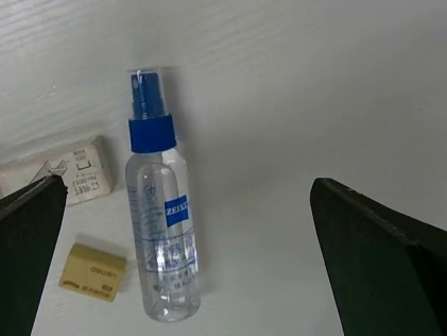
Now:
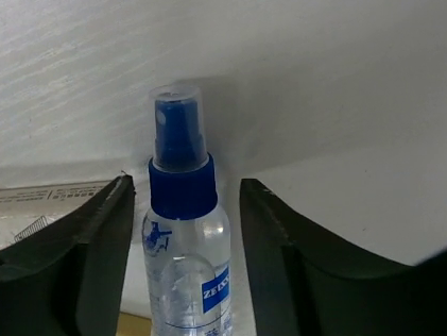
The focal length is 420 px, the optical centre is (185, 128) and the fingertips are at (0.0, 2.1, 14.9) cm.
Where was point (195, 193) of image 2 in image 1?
[160, 133]
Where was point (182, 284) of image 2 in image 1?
[152, 203]
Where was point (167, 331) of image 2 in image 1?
[143, 246]
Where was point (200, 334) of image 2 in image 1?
[166, 246]
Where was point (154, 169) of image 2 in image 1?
[132, 120]
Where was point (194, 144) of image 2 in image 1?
[158, 103]
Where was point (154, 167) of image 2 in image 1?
[132, 119]
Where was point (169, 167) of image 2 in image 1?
[142, 117]
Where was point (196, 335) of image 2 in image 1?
[163, 247]
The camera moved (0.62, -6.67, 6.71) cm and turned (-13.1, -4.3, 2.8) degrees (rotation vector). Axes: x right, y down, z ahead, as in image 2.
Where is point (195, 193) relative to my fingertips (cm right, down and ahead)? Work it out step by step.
Same point in image 1: (160, 133)
Lens distortion: small
Corrected for the turn = (160, 133) rotated by (13.1, 4.3, -2.8) degrees = (189, 36)
Shift in y = 36 - 193 = -157 px
Pixels from centre = 36 - 128 = -92 px
Depth = (focal length × move down - pixels from centre × move ahead) / shift = (420 × (-6.67) - (-92) × 6.71) / (-157) = (-2801.4 - (-617.32)) / (-157) = -2184.08 / (-157) = 13.9 cm
Right of the camera = (x - centre x) × depth / focal length = (195 - 185) × 13.9 / 420 = 0.3 cm
Down from the camera = (y - centre y) × depth / focal length = (193 - 128) × 13.9 / 420 = 2.2 cm
From the fingertips = (right, down, depth) - fingertips = (0.3, 2.2, 13.9) - (0.0, 2.1, 14.9) = (0.3, 0.1, -1.0) cm
Would closing now pinch that exact spot? yes
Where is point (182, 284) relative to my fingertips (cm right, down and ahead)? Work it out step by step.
Same point in image 1: (152, 203)
Lens distortion: small
Corrected for the turn = (152, 203) rotated by (13.1, 4.3, -2.8) degrees = (185, 107)
Shift in y = 107 - 284 = -177 px
Pixels from centre = 107 - 128 = -21 px
Depth = (focal length × move down - pixels from centre × move ahead) / shift = (420 × (-6.67) - (-21) × 6.71) / (-177) = (-2801.4 - (-140.91)) / (-177) = -2660.49 / (-177) = 15.0 cm
Right of the camera = (x - centre x) × depth / focal length = (182 - 185) × 15.0 / 420 = -0.1 cm
Down from the camera = (y - centre y) × depth / focal length = (284 - 128) × 15.0 / 420 = 5.6 cm
From the fingertips = (right, down, depth) - fingertips = (-0.1, 5.6, 15.0) - (0.0, 2.1, 14.9) = (-0.1, 3.5, 0.1) cm
Would closing now pinch that exact spot? no
